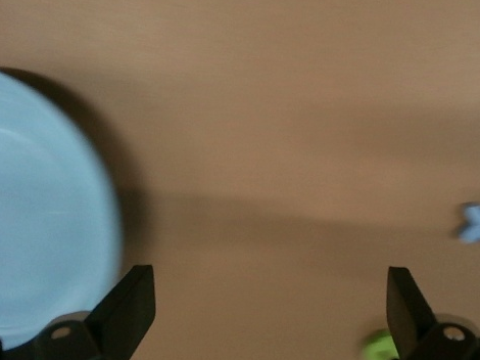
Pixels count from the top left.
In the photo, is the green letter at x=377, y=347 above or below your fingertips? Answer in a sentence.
The green letter at x=377, y=347 appears below the fingertips in the photo.
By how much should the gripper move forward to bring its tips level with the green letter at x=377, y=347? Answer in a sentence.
The approach depth from the fingertips to the green letter at x=377, y=347 is about 84 mm.
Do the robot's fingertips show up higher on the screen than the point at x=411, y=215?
No.
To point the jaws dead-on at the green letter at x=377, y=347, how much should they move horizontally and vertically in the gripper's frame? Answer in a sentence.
The gripper is lined up with the green letter at x=377, y=347 once it moves 63 mm to the right and 80 mm down.
